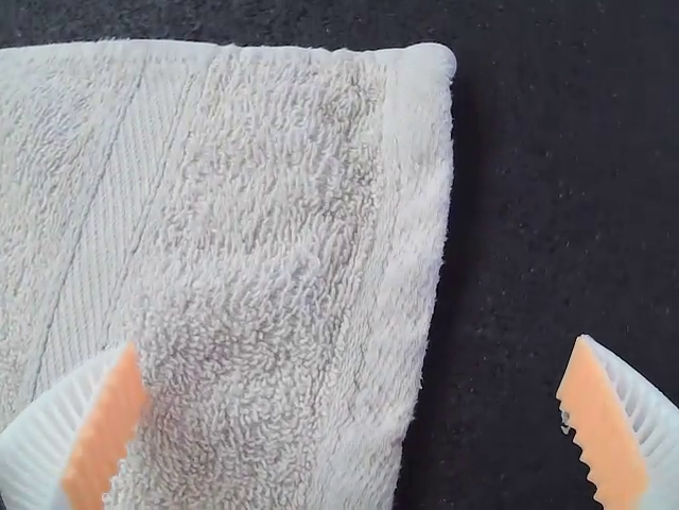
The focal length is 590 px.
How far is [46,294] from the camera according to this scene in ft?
0.39

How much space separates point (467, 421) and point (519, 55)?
91 mm

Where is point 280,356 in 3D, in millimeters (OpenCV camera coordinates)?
(-13, 17, 112)

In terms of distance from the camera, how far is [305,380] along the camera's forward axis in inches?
4.36

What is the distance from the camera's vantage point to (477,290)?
0.12 m

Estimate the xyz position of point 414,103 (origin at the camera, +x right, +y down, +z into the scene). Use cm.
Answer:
(1.5, -3.6, 12.5)

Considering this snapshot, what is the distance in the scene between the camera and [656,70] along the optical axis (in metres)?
0.13

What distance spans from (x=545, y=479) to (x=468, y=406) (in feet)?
0.08

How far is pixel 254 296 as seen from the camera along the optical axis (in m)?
0.11

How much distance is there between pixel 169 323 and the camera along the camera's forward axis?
113 millimetres

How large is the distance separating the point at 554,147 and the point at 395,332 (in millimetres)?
59

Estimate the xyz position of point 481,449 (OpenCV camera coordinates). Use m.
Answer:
(0.026, 0.036, 0.108)

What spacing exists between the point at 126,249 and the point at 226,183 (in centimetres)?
2.7

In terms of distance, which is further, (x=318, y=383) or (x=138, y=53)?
(x=138, y=53)

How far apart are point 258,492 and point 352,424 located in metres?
0.02

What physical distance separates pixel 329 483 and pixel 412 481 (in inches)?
0.65

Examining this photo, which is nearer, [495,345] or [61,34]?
[495,345]

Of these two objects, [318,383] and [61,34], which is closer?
[318,383]

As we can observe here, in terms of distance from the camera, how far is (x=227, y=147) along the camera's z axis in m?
0.13

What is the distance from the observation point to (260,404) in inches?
4.31

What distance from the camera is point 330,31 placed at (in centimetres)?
14.1
